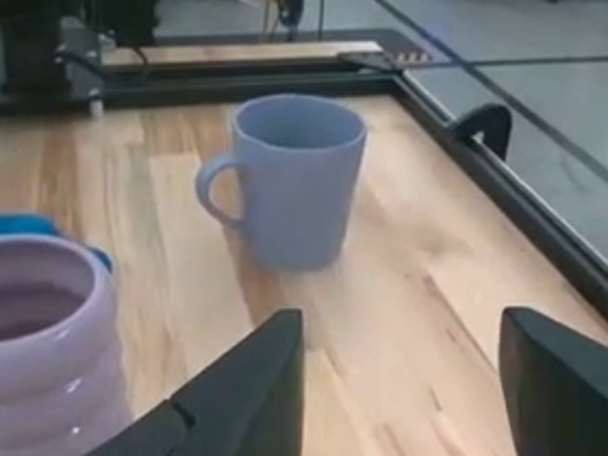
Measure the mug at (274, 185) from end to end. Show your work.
Physical span ≈ 11.8 cm
Opposite edges: (259, 260), (294, 97)
Span in the image = sqrt((294 - 259)^2 + (260 - 97)^2) = 167 px
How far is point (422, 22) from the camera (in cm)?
407.8
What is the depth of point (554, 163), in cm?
269.0
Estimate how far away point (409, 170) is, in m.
0.63
